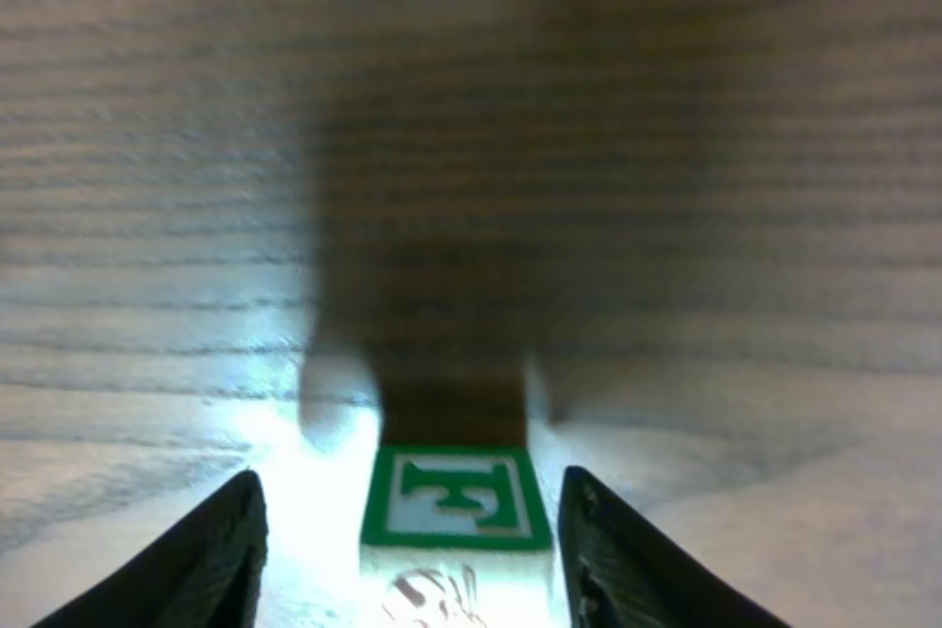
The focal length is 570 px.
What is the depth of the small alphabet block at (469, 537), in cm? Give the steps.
Actual size ≈ 2.9 cm
Opposite edges: (361, 537), (552, 537)
Size in pixels = 552 - 361 = 191 px
Distance from the camera = focal length * actual size / size in pixels = 570 * 2.9 / 191 = 8.7 cm
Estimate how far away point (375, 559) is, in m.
0.08
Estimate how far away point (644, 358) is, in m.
0.10
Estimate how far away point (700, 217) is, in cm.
9.6
